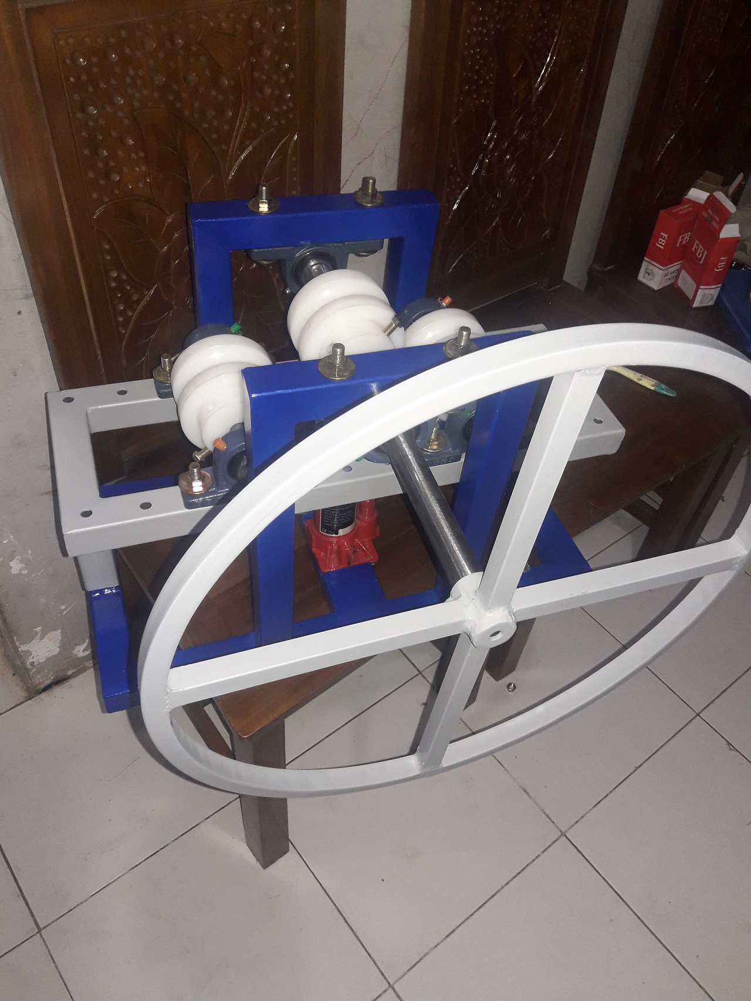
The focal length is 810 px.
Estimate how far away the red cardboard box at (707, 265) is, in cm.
181.2
